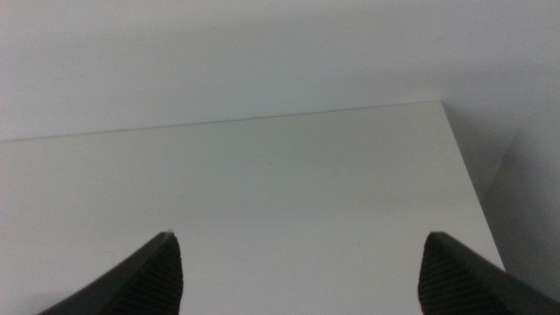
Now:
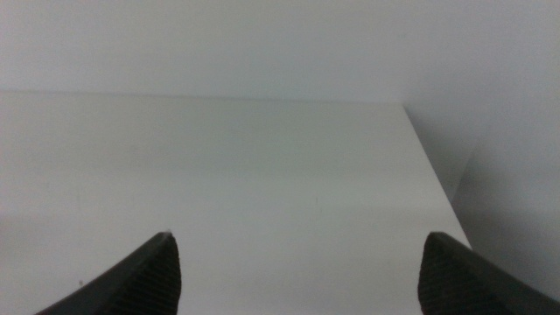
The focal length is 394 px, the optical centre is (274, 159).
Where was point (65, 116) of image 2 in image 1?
[110, 161]
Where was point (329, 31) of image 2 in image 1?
[357, 47]
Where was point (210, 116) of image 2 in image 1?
[245, 144]
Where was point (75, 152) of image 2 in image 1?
[129, 206]
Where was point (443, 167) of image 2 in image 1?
[483, 148]
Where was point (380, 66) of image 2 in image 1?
[413, 71]
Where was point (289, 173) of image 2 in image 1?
[329, 212]
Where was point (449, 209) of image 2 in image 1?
[489, 243]
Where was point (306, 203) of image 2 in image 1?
[349, 249]
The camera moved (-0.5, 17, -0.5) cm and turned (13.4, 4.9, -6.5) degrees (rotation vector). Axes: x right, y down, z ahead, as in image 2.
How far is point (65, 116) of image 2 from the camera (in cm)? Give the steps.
In image 1: (110, 161)
Lens distortion: small
With the camera's turn undone = (110, 161) rotated by (-13.4, -4.9, 6.5) degrees = (60, 235)
Shift in y = 235 − 116 = 119 px
Pixels from centre = 235 − 159 = 76 px
Depth = (focal length × move down − pixels from centre × move ahead) ÷ shift = (394 × 17 − 76 × (-0.5)) ÷ 119 = (6698 − (-38)) ÷ 119 = 6736 ÷ 119 = 56.6 cm
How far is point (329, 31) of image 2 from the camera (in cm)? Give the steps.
In image 1: (357, 47)
Lens distortion: small
With the camera's turn undone = (357, 47) rotated by (-13.4, -4.9, 6.5) degrees = (326, 150)
Shift in y = 150 − 31 = 119 px
Pixels from centre = 150 − 159 = -9 px
Depth = (focal length × move down − pixels from centre × move ahead) ÷ shift = (394 × 17 − (-9) × (-0.5)) ÷ 119 = (6698 − 4.5) ÷ 119 = 6693.5 ÷ 119 = 56.2 cm
